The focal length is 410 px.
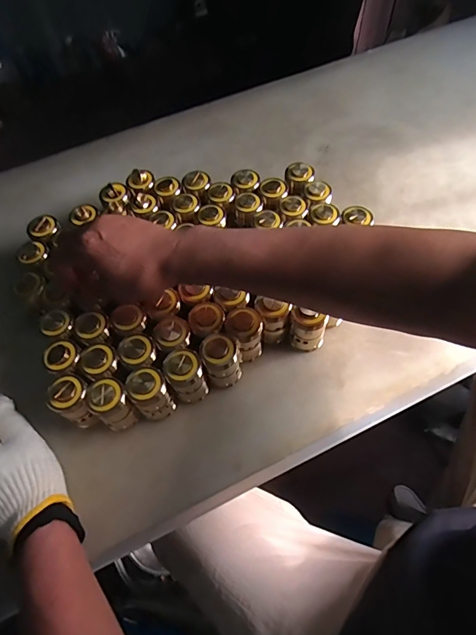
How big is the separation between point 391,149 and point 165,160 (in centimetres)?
34.9

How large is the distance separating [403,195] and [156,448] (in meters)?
0.464

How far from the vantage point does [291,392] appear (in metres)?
0.452

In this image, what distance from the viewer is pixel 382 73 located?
28.24 inches

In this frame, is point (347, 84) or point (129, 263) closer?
point (129, 263)

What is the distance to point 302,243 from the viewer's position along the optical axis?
328 millimetres

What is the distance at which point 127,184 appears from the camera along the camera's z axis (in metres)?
0.533

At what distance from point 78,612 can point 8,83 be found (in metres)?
2.209

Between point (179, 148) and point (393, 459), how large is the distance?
3.132 ft

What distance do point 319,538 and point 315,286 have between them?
38.6cm

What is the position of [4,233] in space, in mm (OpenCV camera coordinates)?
(-329, -118, 572)

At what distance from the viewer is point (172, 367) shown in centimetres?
39.2

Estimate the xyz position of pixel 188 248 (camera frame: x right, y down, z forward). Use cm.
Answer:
(-4.3, -6.0, 35.6)

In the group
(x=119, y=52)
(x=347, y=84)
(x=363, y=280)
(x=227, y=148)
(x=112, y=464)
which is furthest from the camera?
(x=119, y=52)

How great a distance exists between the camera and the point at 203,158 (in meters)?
0.622

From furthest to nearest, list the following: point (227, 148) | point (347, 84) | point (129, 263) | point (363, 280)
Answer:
point (347, 84)
point (227, 148)
point (129, 263)
point (363, 280)

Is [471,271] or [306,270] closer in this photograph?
[471,271]

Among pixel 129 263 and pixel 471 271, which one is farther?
pixel 129 263

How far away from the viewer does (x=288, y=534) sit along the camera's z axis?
53.5cm

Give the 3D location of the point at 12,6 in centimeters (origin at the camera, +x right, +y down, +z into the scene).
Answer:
(-101.8, -140.2, 183.2)

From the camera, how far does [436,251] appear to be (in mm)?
298

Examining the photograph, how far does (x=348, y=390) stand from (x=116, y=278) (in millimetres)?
269

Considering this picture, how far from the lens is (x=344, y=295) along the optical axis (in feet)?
1.102
